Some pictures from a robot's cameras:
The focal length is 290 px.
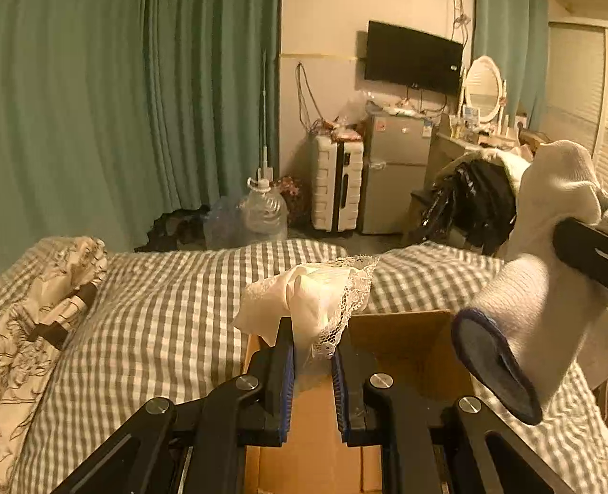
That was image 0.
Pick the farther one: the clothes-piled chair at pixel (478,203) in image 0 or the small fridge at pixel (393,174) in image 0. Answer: The small fridge.
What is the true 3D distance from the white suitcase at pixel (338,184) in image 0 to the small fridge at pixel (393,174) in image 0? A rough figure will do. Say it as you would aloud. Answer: Thirty-six centimetres.
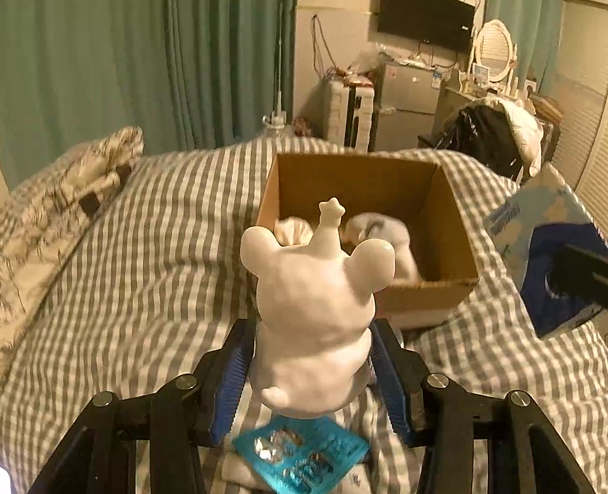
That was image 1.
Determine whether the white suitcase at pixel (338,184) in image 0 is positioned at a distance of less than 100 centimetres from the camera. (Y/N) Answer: N.
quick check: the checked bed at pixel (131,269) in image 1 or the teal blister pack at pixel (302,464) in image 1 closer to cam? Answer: The teal blister pack.
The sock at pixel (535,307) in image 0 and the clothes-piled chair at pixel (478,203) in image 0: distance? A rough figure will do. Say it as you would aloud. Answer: One hundred sixteen centimetres.
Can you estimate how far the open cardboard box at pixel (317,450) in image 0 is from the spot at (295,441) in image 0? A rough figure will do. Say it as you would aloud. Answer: Three centimetres.
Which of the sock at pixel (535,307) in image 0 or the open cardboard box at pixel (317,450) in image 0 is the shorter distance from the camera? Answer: The sock.
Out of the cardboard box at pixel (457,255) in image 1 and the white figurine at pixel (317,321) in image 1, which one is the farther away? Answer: The cardboard box.
